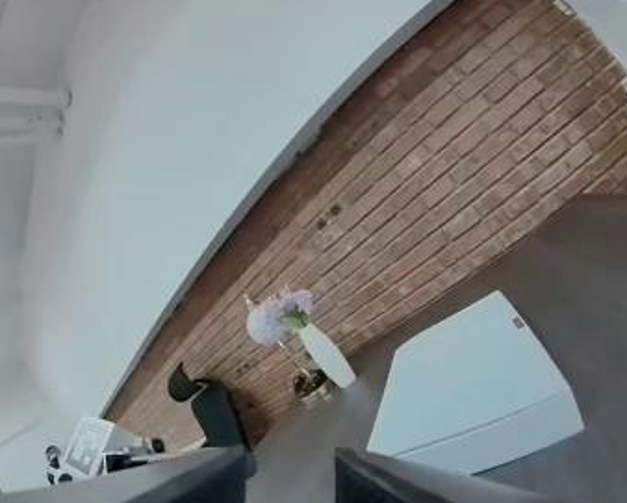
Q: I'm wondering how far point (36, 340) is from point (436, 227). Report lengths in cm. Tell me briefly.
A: Point (36, 340) lies at a distance from point (436, 227) of about 400.9 cm.
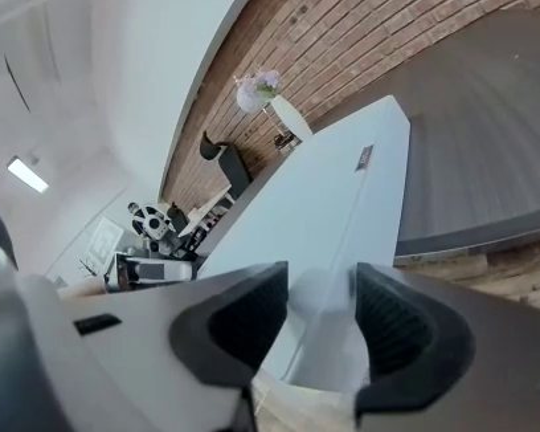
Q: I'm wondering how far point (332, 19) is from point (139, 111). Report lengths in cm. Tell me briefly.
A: Point (332, 19) lies at a distance from point (139, 111) of about 203.6 cm.
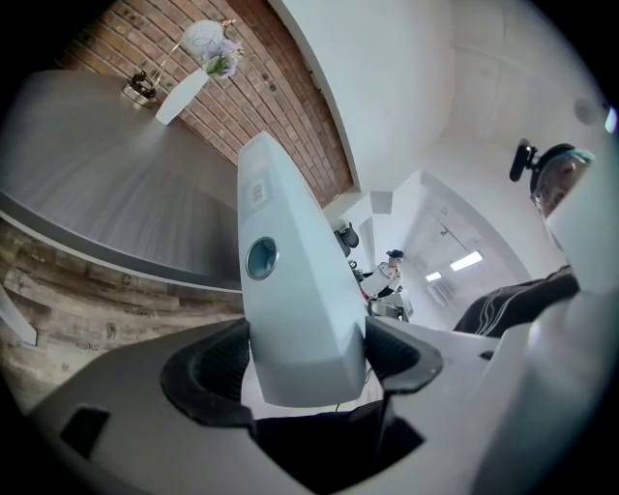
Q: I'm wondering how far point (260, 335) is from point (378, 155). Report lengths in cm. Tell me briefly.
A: Point (260, 335) lies at a distance from point (378, 155) of about 141.7 cm.
